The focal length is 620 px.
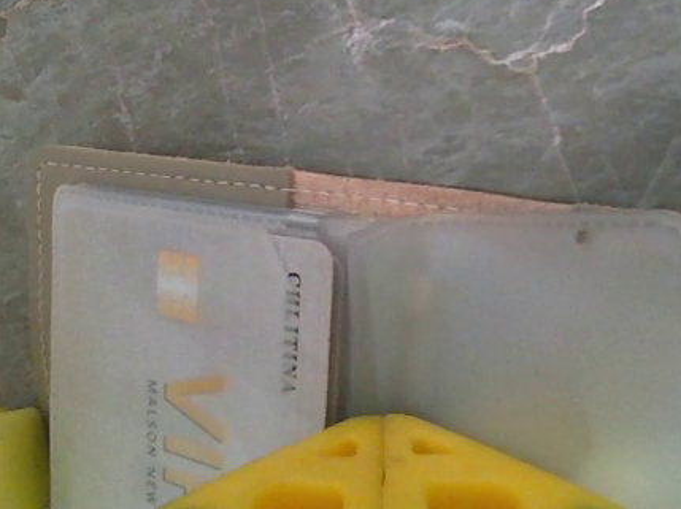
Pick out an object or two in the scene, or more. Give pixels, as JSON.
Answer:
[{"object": "seemingly empty clear sleeve", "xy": [523, 329]}]

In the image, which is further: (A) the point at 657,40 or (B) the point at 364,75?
(B) the point at 364,75

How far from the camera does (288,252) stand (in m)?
0.09

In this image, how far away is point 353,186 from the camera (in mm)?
98

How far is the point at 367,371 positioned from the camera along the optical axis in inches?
3.84

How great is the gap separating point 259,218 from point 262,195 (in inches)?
0.51

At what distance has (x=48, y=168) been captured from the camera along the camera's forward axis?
13.1 cm

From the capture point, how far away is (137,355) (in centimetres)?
10.7

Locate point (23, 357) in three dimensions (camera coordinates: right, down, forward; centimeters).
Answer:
(-6.9, 2.2, 14.3)

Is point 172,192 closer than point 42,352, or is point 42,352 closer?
point 172,192

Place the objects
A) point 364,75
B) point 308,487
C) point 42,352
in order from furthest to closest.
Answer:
point 42,352 > point 364,75 > point 308,487

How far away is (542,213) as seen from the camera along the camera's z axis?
0.273 ft

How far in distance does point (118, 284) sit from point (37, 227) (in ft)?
0.13

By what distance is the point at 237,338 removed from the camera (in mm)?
97

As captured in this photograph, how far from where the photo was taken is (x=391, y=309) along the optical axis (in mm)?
95

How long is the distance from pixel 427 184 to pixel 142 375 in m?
0.06

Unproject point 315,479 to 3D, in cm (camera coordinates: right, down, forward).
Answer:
(-0.3, 2.6, 7.4)
